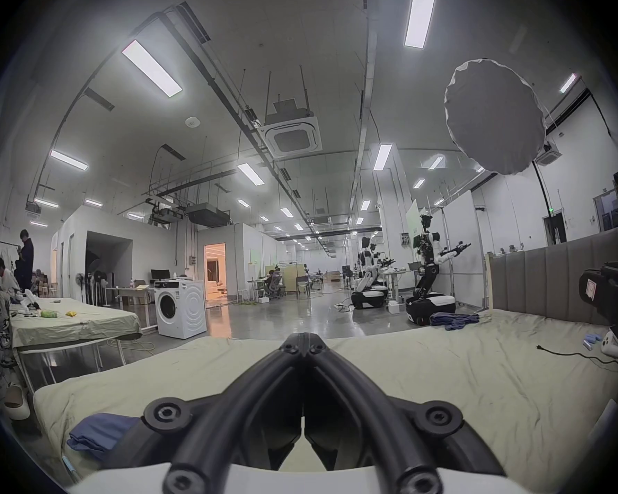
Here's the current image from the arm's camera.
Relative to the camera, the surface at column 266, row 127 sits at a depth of 2.95 m.
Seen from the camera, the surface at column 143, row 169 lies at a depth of 5.56 m.
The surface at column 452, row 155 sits 6.39 m from the camera.
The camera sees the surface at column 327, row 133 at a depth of 5.83 m.
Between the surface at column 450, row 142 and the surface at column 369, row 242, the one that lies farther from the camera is the surface at column 450, row 142.
